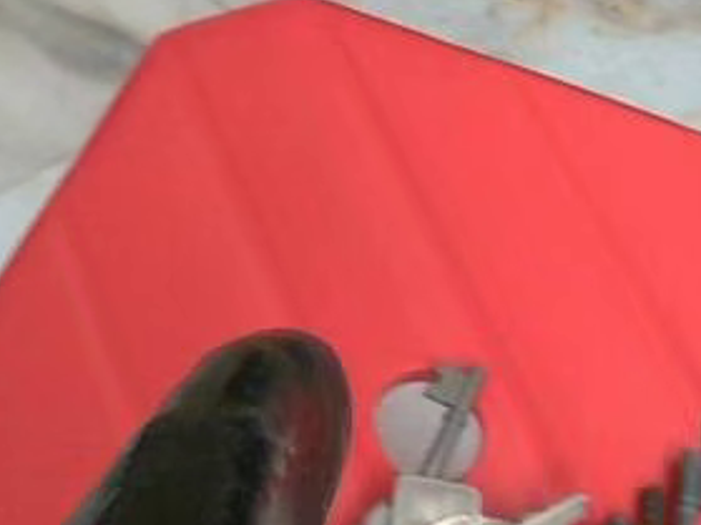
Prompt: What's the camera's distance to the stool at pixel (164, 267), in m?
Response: 0.290 meters

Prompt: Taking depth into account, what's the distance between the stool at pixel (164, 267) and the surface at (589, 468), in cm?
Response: 13.0 centimeters

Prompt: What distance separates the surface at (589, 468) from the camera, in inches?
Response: 10.2 inches

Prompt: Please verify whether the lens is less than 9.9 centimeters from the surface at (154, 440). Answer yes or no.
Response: yes

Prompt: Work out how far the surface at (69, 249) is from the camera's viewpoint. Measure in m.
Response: 0.293 meters

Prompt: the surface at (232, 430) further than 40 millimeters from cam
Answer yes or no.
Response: yes

